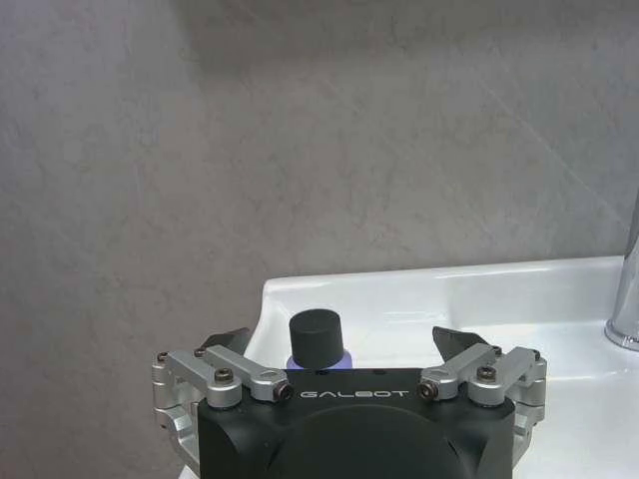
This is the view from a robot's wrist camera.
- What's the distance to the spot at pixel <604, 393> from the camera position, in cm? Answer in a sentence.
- The camera sees the spot at pixel <604, 393> at a depth of 35.5cm.
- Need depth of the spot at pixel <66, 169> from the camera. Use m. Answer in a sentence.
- The distance from the camera to the spot at pixel <66, 169> is 0.474m.
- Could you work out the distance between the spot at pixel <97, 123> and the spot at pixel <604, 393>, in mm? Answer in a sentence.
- Between the spot at pixel <97, 123> and the spot at pixel <604, 393>, the distance is 600mm.
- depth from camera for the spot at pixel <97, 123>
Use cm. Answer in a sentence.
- The range from the camera to the spot at pixel <97, 123> is 45.4cm.
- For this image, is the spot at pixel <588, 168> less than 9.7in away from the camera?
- no
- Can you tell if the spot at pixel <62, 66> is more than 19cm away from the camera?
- yes
